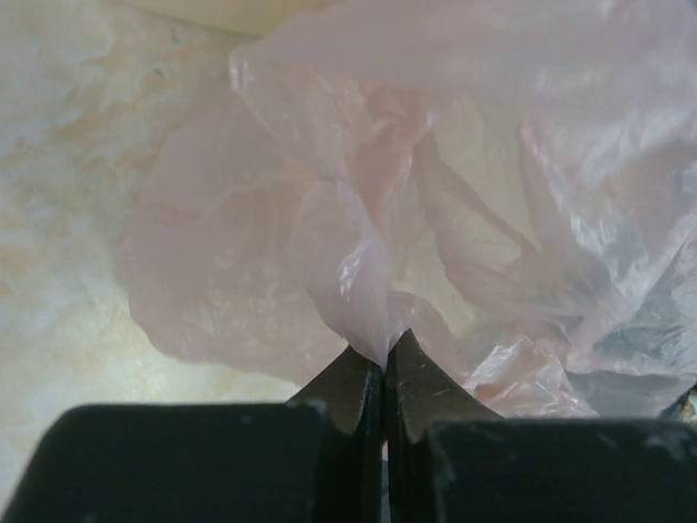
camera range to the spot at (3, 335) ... 11.2 inches
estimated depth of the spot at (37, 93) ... 10.9 inches
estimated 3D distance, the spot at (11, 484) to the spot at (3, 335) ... 3.6 inches
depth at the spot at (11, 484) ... 11.6 inches
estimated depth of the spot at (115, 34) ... 11.5 inches
